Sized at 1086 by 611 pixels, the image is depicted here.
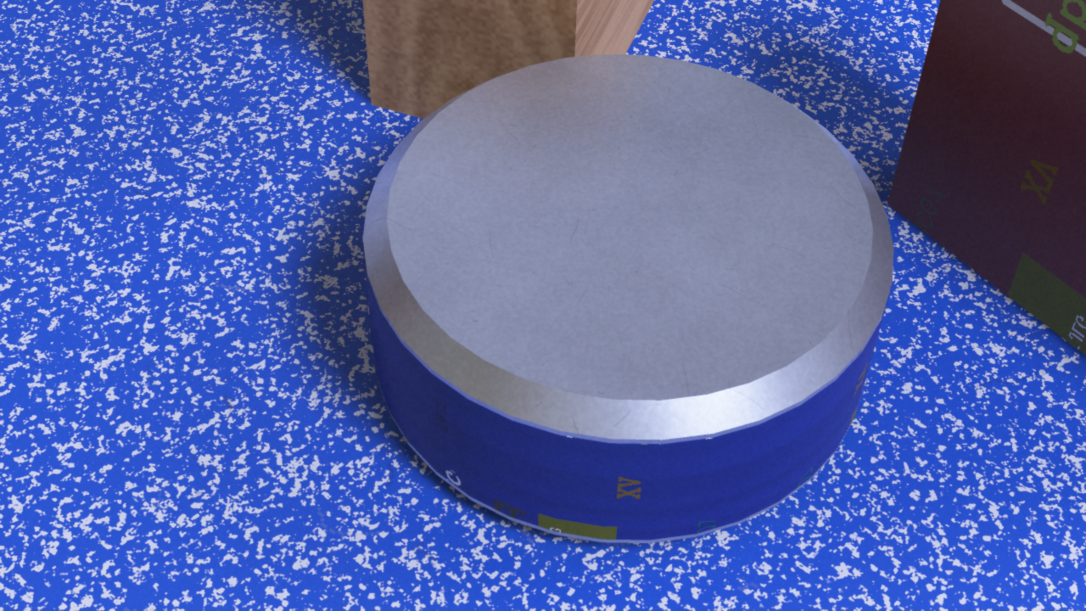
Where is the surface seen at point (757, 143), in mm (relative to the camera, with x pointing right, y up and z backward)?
(36, 27, -258)

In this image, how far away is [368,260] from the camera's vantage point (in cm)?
24.3

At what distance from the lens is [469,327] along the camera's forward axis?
230 mm

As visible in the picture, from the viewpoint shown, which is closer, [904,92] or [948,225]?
[948,225]

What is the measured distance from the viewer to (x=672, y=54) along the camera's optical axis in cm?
32.7

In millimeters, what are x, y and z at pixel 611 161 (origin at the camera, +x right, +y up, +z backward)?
(11, 24, -254)

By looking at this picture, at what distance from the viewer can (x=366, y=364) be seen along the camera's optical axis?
0.886ft

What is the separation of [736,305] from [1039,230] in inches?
2.66

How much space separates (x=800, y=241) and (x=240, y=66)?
136 mm

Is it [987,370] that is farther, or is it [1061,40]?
[987,370]

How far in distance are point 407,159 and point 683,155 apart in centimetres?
4.5

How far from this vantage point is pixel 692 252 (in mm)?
241

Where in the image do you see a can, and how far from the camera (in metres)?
(624, 295), 0.235 metres

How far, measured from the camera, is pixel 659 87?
0.267 meters

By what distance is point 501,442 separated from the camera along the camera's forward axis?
0.230 m

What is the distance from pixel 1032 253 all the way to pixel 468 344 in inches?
4.23

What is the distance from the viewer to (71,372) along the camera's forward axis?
0.268m

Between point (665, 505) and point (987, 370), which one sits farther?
point (987, 370)
